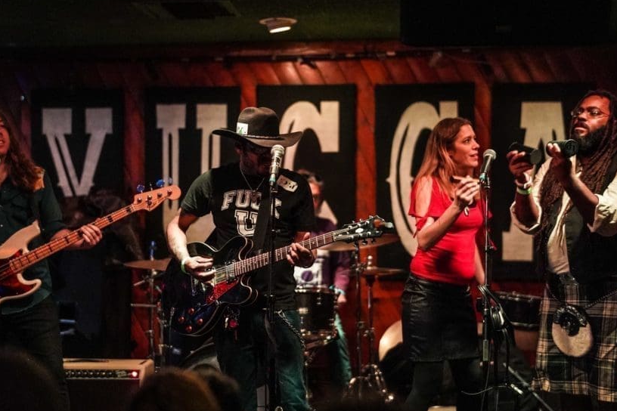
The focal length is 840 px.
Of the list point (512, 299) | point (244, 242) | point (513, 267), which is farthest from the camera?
point (513, 267)

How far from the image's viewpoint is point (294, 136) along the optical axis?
4.72 meters

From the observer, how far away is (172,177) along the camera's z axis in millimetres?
8912

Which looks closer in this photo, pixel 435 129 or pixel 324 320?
pixel 435 129

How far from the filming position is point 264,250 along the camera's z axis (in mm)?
4531

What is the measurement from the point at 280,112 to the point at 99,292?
2.64 m

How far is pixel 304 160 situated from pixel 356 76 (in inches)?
40.8

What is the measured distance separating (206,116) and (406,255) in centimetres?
257

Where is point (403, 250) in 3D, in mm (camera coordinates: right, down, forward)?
(974, 462, 8622)

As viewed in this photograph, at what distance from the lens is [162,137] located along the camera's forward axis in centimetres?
894

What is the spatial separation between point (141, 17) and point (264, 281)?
13.6 ft

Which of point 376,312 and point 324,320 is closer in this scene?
point 324,320

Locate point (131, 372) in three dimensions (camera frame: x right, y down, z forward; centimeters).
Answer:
(-133, 126, 625)

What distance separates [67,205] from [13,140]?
3.60m

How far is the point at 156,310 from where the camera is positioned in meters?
8.06

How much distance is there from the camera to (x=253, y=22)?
8.02 meters

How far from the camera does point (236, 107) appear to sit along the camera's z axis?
8856mm

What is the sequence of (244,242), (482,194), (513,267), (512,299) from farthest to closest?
(513,267)
(512,299)
(482,194)
(244,242)

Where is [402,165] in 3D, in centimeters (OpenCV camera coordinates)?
(97, -42, 867)

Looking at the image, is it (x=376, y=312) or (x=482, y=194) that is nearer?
(x=482, y=194)

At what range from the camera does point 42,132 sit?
9.08 metres

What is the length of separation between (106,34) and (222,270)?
15.6 ft

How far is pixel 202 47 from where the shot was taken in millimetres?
8985
